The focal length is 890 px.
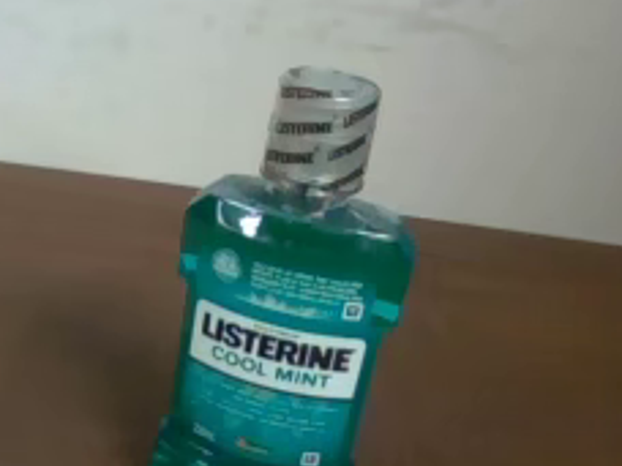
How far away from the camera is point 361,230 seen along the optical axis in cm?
28.3

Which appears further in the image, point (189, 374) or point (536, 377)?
point (536, 377)

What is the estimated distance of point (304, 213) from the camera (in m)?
0.283

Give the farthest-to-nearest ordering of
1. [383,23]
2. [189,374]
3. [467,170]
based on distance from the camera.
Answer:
1. [467,170]
2. [383,23]
3. [189,374]

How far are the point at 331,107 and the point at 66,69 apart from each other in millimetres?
374

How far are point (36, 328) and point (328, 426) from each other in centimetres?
19.1

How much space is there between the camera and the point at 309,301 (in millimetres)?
287

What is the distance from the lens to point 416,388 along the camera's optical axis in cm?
45.5

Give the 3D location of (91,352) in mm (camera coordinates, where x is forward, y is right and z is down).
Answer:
(424, -108, 59)

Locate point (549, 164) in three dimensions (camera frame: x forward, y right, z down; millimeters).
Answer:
(641, 157, -45)

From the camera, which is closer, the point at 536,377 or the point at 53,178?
the point at 536,377

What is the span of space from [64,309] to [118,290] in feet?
0.125

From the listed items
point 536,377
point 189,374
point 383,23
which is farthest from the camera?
point 383,23

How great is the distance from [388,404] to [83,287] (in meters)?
0.176

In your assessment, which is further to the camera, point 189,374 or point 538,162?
point 538,162

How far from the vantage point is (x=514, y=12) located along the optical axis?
0.595 metres

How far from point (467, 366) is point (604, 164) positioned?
22.7cm

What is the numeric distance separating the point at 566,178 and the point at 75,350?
1.229 ft

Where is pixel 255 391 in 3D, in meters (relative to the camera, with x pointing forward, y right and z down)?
(0.305, -0.020, 0.055)

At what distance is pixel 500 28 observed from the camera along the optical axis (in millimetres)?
598

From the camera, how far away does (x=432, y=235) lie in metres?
0.628

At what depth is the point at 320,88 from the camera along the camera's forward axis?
0.267 metres

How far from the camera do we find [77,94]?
59.6 cm
